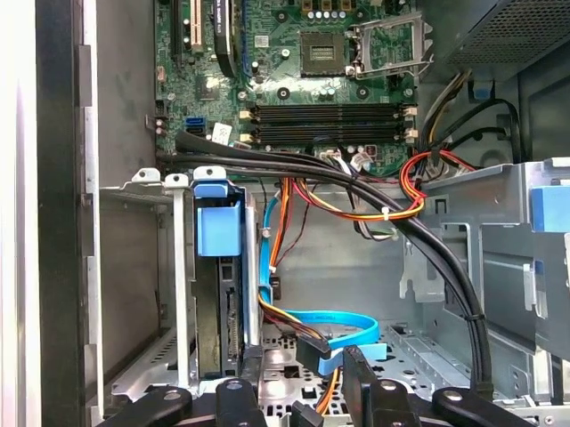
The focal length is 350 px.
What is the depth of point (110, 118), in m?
0.250
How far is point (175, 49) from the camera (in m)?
0.323
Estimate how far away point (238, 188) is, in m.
0.200
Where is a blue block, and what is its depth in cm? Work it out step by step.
Location: (549, 200)
Edges: (550, 186), (550, 231)
Size in the image = 231 - 186 = 45 px
Real size: about 2.3 cm
Depth = focal length * real size / size in the image = 350 * 2.3 / 45 = 17.9 cm
